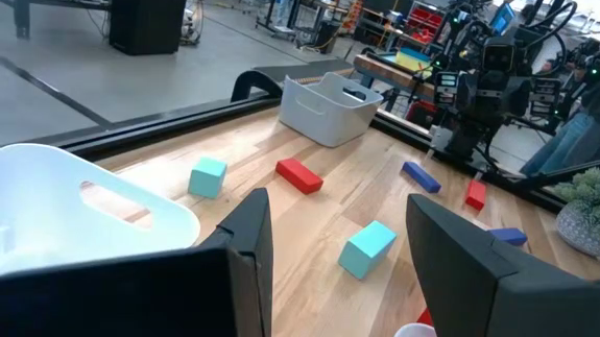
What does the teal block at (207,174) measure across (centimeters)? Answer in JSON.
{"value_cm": 3.2}
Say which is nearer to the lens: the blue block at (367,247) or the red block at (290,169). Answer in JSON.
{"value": "blue block"}
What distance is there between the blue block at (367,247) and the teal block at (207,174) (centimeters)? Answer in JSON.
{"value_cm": 17.7}
